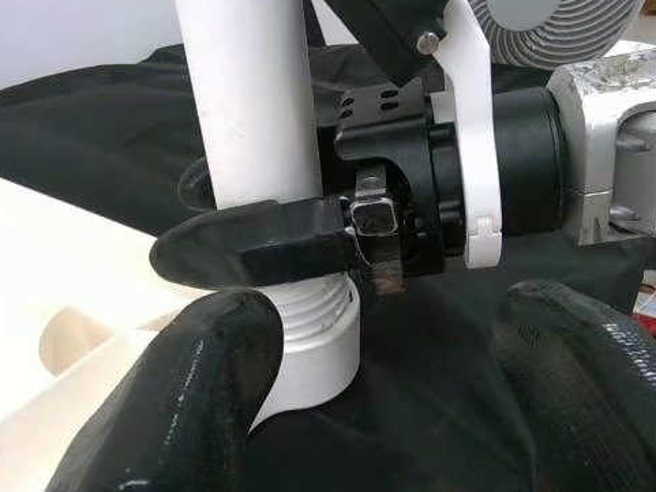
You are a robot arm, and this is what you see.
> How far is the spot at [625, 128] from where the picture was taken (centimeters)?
Depth: 15.2 cm.
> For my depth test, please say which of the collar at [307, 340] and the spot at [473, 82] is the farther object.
The collar at [307, 340] is the farther one.
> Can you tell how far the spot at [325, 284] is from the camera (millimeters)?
Around 194 mm.
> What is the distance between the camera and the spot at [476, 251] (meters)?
Close to 0.165 m.
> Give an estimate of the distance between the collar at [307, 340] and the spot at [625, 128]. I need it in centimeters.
They're about 12.3 cm apart.
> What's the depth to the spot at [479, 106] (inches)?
It's 6.1 in away.
